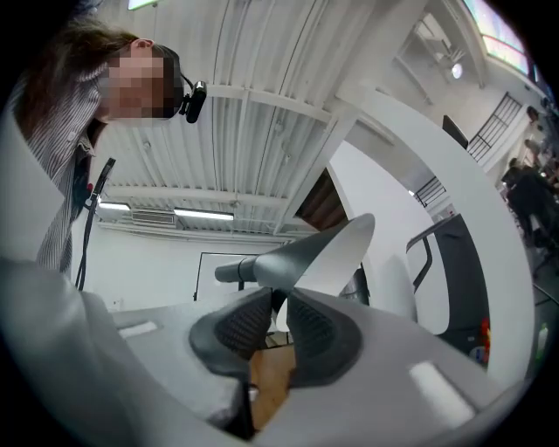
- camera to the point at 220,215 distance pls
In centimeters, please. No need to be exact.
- roughly 241 centimeters
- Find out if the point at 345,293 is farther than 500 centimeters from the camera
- no
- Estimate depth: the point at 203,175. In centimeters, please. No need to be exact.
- roughly 201 centimeters
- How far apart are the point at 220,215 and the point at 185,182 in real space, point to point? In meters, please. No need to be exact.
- roughly 0.91 meters
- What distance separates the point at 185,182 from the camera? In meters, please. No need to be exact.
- roughly 2.09 meters
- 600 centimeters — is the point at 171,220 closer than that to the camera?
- yes
